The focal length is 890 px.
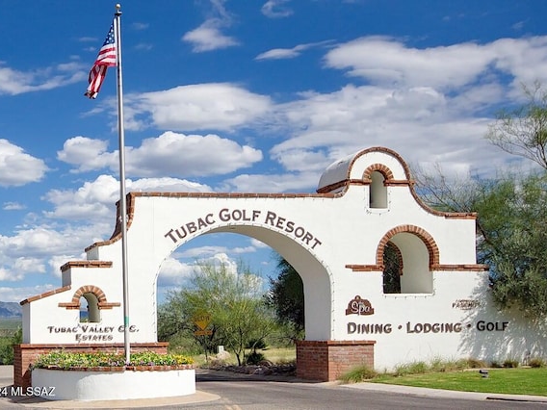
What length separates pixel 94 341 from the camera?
2729cm

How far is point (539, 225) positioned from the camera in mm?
31253

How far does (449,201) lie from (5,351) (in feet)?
99.4

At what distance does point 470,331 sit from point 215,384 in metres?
9.14

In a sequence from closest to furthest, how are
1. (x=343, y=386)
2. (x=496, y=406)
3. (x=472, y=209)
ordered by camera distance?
1. (x=496, y=406)
2. (x=343, y=386)
3. (x=472, y=209)

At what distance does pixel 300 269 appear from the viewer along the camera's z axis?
3179 cm

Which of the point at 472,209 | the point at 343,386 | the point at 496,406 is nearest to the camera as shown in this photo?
the point at 496,406

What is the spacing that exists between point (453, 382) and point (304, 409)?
8.02 metres

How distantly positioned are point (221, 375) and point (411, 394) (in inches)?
523

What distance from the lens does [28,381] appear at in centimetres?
2611

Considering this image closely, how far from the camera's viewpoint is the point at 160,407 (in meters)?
20.6

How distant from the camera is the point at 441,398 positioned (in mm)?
22364

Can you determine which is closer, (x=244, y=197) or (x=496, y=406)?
(x=496, y=406)

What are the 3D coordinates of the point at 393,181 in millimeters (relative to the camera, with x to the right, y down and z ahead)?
(4113, -809, 30630)

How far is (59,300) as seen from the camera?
27.0 meters

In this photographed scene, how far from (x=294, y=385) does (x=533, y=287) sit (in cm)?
875

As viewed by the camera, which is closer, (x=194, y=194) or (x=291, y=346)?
(x=194, y=194)

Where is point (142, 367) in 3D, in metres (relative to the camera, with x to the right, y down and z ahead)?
(-3.28, 4.05, 22.32)

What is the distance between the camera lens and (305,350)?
101 feet

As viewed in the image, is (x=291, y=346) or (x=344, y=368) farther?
(x=291, y=346)

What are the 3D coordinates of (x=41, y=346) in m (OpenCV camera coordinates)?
(-6.91, 4.24, 26.72)

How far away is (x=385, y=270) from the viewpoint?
37845 mm

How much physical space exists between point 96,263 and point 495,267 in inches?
552
